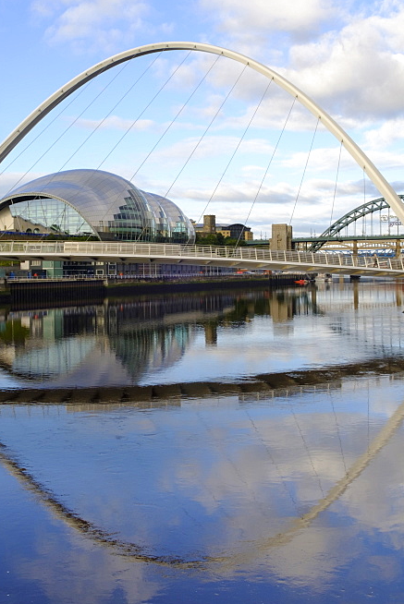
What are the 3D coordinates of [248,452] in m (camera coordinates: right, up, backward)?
(0.96, -3.15, -14.76)

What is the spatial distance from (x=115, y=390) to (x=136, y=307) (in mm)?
44159

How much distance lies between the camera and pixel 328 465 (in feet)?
44.8

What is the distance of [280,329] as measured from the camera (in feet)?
147

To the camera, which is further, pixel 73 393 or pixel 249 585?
pixel 73 393

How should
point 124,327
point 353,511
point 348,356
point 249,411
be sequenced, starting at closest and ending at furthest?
point 353,511, point 249,411, point 348,356, point 124,327

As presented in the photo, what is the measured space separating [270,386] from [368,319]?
1190 inches

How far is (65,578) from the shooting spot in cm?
868

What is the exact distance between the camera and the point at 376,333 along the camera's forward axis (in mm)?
40368

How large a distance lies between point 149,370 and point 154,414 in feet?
27.6

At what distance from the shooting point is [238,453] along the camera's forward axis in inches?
576

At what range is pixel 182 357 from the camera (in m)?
31.6

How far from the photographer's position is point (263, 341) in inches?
1482

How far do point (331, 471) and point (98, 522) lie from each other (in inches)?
190

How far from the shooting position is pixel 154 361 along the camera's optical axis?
3032cm

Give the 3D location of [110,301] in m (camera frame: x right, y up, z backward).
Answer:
(-9.92, 0.05, -74.70)

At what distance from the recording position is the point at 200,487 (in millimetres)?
12313

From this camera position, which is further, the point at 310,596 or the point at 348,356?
the point at 348,356

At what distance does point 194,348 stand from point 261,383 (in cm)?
1146

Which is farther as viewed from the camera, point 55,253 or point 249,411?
point 55,253

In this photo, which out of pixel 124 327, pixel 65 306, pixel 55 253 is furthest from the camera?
pixel 65 306

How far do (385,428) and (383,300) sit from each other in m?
61.8

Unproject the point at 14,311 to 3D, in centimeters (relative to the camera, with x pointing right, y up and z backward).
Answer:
(-1613, -84, -5909)
